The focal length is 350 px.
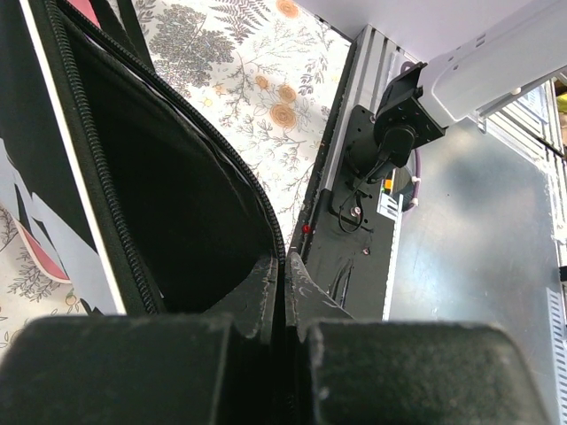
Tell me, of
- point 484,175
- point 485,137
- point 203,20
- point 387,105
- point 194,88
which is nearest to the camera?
point 387,105

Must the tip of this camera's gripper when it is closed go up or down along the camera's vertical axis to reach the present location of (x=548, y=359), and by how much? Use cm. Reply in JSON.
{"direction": "down", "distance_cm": 20.9}

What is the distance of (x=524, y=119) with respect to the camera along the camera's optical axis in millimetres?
796

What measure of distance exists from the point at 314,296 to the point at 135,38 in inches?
17.17

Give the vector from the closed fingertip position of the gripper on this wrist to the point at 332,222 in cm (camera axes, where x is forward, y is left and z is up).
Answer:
(29.6, -6.3, 1.0)

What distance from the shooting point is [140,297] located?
3.77 inches

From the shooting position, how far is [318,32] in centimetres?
57.3

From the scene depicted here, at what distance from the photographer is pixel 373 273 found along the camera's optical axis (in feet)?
1.458

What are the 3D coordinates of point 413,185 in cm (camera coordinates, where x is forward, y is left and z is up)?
(53.3, -19.9, 4.7)

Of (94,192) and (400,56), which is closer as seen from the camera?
(94,192)

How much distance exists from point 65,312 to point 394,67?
24.69 inches

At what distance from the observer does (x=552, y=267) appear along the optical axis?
63.7cm

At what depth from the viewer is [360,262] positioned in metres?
0.441

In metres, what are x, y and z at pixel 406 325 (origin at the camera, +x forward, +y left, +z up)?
(0.034, -0.012, -0.011)

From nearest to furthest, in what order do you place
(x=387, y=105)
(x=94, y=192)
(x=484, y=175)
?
(x=94, y=192) < (x=387, y=105) < (x=484, y=175)

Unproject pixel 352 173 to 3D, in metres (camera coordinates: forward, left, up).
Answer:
(0.480, -0.093, 0.059)

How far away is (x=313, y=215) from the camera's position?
44.5cm

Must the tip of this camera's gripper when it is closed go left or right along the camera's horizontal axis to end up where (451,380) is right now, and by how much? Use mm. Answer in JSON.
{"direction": "right", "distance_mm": 17}

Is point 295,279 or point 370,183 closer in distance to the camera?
point 295,279

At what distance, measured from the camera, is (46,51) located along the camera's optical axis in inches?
3.82

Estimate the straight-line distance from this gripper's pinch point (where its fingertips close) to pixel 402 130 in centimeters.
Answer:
28.6

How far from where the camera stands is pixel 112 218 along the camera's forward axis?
0.100 metres

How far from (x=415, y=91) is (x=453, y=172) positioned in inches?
11.37

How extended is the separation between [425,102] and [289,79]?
0.720ft

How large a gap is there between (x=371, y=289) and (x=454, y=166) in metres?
0.316

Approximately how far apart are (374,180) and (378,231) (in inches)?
2.83

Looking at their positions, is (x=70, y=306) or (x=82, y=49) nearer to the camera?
(x=82, y=49)
